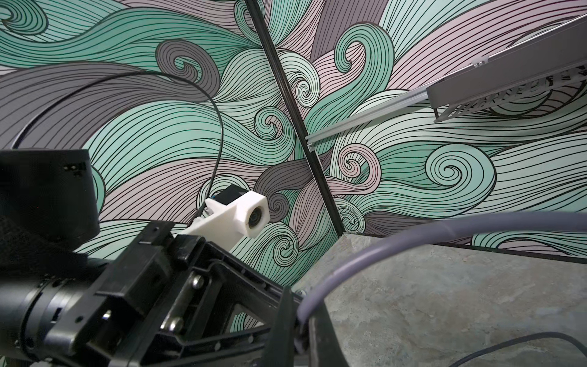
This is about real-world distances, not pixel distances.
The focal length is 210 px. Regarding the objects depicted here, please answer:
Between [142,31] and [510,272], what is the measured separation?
1.000m

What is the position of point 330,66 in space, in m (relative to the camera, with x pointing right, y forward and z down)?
(0.093, 0.614, -0.320)

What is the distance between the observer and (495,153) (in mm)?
444

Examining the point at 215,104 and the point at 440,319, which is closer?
the point at 440,319

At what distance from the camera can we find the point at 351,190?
0.744 metres

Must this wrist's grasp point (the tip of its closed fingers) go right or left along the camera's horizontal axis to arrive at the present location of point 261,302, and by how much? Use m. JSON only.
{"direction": "left", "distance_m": 0.021}

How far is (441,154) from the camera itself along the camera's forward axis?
0.514 metres

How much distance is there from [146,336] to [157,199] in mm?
514

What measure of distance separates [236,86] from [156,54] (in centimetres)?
21.6

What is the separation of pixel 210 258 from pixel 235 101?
2.031ft

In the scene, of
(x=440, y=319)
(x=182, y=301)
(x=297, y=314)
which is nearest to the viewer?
(x=297, y=314)

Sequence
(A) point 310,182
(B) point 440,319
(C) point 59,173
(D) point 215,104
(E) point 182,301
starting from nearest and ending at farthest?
(E) point 182,301, (C) point 59,173, (B) point 440,319, (D) point 215,104, (A) point 310,182

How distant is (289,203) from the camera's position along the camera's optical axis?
29.26 inches

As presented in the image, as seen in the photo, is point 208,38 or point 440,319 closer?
point 440,319

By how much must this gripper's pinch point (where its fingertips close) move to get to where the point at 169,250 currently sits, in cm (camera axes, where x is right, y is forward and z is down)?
(-7.3, 2.0, -1.4)

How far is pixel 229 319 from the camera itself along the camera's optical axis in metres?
0.122

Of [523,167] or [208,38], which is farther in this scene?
[208,38]

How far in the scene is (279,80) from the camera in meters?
0.738

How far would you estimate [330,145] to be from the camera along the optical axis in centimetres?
72.8

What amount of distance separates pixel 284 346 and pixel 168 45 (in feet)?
2.355

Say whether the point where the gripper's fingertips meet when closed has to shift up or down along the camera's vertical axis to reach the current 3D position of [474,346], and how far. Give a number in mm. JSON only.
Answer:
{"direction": "down", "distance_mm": 205}

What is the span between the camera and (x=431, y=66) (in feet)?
1.498

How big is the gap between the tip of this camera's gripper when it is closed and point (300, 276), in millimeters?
701

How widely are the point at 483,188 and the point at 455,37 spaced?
316 millimetres

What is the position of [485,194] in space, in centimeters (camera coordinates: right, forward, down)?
(43.7, 48.4, 2.8)

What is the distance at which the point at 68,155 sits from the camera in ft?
0.419

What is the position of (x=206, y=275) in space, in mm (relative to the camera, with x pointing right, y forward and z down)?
(-50, 112, 48)
